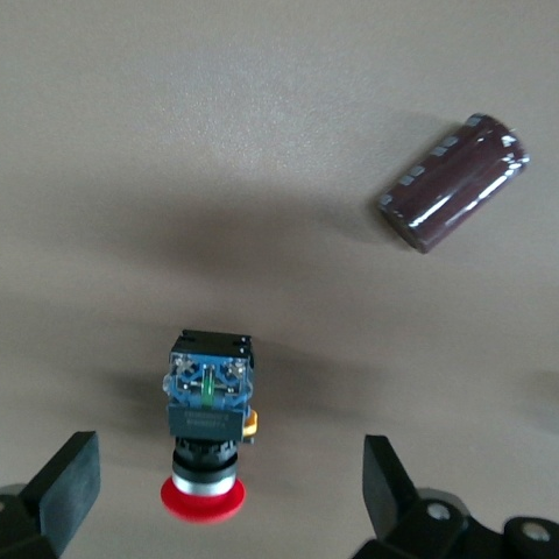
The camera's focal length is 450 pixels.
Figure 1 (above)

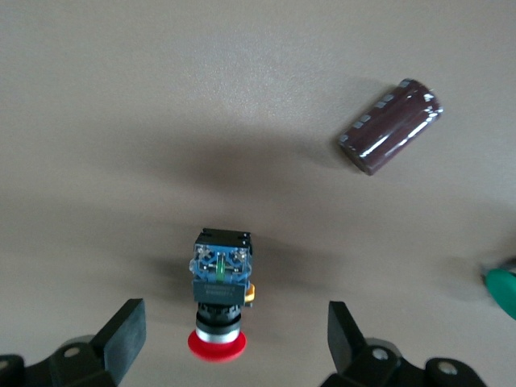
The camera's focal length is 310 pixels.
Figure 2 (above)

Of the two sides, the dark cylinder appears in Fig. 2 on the right.
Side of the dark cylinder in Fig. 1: right.
